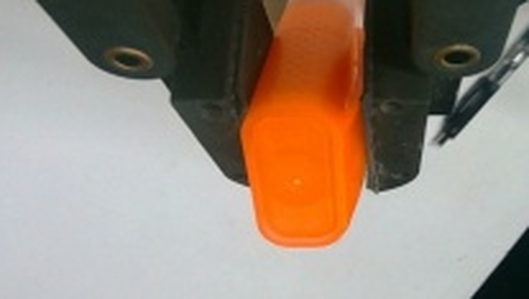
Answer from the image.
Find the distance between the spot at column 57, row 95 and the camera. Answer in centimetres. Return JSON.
{"result_cm": 27.8}
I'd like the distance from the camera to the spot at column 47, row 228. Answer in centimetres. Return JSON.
{"result_cm": 31.8}
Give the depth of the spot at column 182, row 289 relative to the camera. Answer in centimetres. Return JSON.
{"result_cm": 38.4}
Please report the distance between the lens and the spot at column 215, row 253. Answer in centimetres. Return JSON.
{"result_cm": 37.6}
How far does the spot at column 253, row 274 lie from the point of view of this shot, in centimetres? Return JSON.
{"result_cm": 40.3}
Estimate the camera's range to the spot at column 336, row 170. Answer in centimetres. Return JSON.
{"result_cm": 8.5}
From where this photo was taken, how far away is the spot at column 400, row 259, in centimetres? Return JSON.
{"result_cm": 46.2}
